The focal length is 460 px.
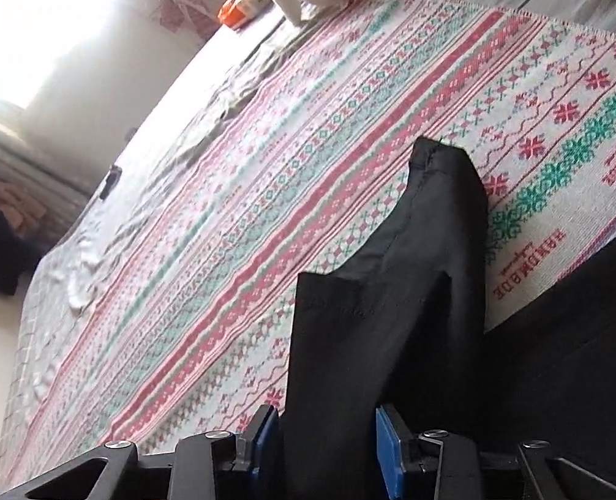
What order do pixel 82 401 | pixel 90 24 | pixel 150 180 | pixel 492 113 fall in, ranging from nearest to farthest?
pixel 492 113, pixel 82 401, pixel 150 180, pixel 90 24

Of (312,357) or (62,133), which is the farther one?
(62,133)

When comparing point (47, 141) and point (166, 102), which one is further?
point (47, 141)

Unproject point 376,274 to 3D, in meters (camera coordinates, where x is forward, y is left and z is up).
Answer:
(0.189, -0.028, -0.010)

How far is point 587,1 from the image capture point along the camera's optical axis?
219 millimetres

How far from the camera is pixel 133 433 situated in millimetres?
364

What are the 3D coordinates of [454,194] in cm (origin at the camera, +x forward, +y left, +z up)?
(18.2, -6.0, 2.4)

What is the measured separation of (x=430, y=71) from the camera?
0.999ft

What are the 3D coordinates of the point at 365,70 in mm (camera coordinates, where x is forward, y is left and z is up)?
(383, -49, 162)

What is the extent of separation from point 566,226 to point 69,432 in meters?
0.620

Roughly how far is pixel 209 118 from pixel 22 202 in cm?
204.9

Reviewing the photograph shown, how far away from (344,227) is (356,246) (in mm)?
21

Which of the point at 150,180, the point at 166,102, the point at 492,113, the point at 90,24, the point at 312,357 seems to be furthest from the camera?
the point at 90,24

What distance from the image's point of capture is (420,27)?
1.160 feet

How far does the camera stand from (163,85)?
2.238m

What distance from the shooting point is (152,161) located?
2.935 ft

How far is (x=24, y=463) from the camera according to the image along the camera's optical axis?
69.8 centimetres

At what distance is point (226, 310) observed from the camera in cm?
34.1

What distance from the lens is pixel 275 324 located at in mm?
285

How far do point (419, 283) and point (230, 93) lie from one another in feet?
2.034

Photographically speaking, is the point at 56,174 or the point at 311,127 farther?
the point at 56,174

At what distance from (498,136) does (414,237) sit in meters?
0.088

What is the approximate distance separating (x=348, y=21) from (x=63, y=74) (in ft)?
7.149
